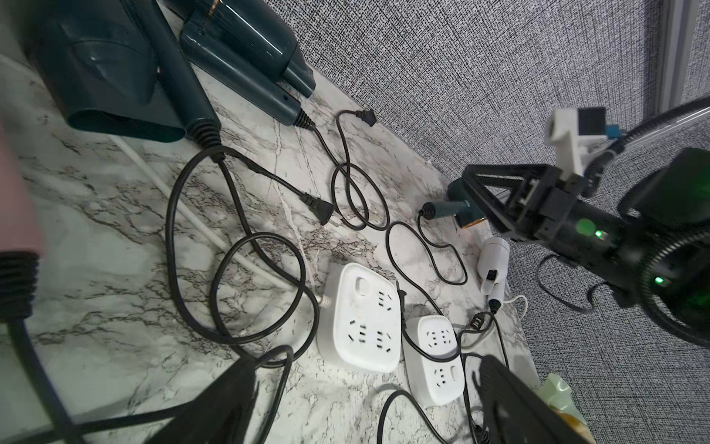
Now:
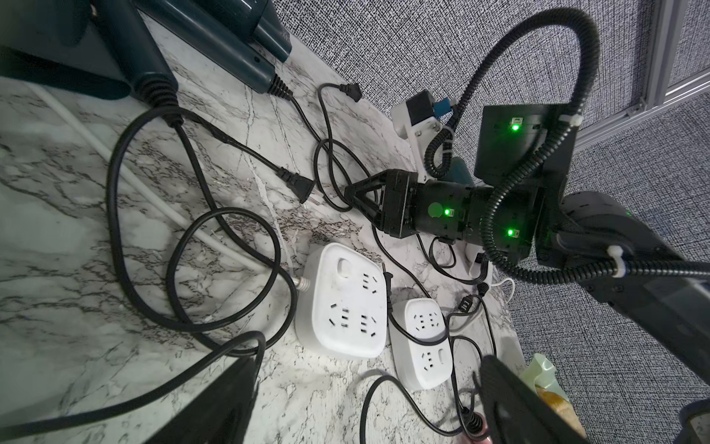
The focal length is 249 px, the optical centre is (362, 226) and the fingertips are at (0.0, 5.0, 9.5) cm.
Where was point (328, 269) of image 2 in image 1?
[347, 287]
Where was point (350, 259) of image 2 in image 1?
[366, 278]
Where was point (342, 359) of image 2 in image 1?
[359, 373]
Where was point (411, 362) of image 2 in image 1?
[424, 378]
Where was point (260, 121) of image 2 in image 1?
[286, 150]
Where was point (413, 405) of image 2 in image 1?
[426, 421]
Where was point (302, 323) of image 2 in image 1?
[324, 338]
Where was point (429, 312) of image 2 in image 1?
[441, 329]
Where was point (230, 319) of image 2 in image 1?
[263, 334]
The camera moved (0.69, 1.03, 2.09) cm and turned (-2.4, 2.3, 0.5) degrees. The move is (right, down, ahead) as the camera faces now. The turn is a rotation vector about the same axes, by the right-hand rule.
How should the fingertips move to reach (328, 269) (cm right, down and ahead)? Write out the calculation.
In image 1: (347, 287)
Lens distortion: small
Corrected for the turn = (347, 287) rotated by (2.4, -2.3, -0.5) degrees = (338, 276)
Shift in x = 338 - 328 = 10 px
Pixels from centre = 338 - 362 = -24 px
Depth = (focal length × move right - pixels from centre × move ahead) / shift = (249 × 0.69 - (-24) × 2.09) / 10 = (171.81 - (-50.16)) / 10 = 221.97 / 10 = 22.2 cm
Right of the camera ≈ -3.0 cm
Down from the camera ≈ 3.6 cm
From the fingertips = (right, down, depth) - fingertips = (-3.0, 3.6, 22.2) - (0.0, 5.0, 9.5) = (-3.0, -1.4, 12.7) cm
Between the fingers? no
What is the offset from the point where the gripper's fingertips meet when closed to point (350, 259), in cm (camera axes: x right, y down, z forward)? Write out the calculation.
In image 1: (366, 278)
Lens distortion: small
Corrected for the turn = (366, 278) rotated by (2.4, -2.3, -0.5) degrees = (356, 267)
Shift in y = 267 - 259 = 8 px, too small to triangulate
Depth by eye ≈ 25.6 cm
Right of the camera ≈ -1.2 cm
Down from the camera ≈ 3.2 cm
From the fingertips = (right, down, depth) - fingertips = (-1.2, 3.2, 25.6) - (0.0, 5.0, 9.5) = (-1.2, -1.8, 16.1) cm
Between the fingers? no
